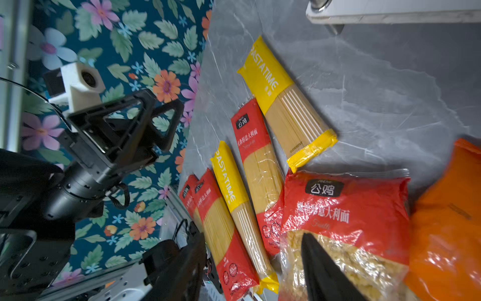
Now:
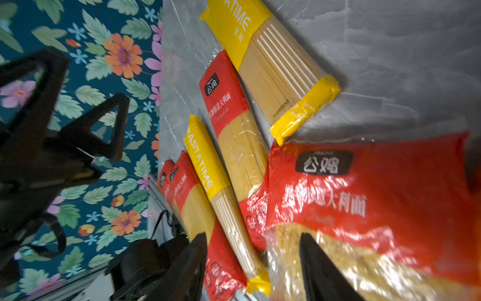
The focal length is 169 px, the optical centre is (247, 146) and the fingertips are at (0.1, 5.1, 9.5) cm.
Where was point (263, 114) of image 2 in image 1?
[281, 148]
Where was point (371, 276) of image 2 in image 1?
[351, 262]
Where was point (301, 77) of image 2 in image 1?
[311, 128]
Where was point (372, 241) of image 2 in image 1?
[352, 239]
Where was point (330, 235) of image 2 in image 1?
[327, 236]
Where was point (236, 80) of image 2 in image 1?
[262, 121]
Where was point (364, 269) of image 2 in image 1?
[347, 259]
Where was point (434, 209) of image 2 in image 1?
[387, 220]
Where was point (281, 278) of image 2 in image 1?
[290, 271]
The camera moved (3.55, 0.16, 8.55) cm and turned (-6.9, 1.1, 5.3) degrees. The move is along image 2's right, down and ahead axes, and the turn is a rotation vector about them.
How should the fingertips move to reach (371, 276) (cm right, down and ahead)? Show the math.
Same point in image 1: (351, 262)
Lens distortion: small
Corrected for the turn = (351, 262) rotated by (6.9, -1.1, -5.3) degrees = (348, 224)
Disparity in y = 224 - 276 = -52 px
Pixels from centre = 224 - 146 = 78 px
Depth = (focal length × move down - pixels from centre × move ahead) / disparity = (169 × 0.16 - 78 × 8.55) / (-52) = (27.04 - 666.9) / (-52) = -639.86 / (-52) = 12.3 cm
Right of the camera ≈ 9.0 cm
Down from the camera ≈ 8.8 cm
From the fingertips = (right, down, depth) - fingertips = (9.0, 8.8, 12.3) - (0.1, 5.1, 9.5) = (8.9, 3.7, 2.8) cm
Between the fingers? no
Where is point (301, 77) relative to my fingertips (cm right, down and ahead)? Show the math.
Same point in image 1: (311, 128)
Lens distortion: small, but non-square pixels can throw off triangulation
Estimated depth ≈ 18.9 cm
Right of the camera ≈ 5.9 cm
Down from the camera ≈ -7.2 cm
From the fingertips = (right, down, depth) - fingertips = (5.9, -7.2, 18.9) - (0.1, 5.1, 9.5) = (5.8, -12.3, 9.4) cm
Between the fingers? no
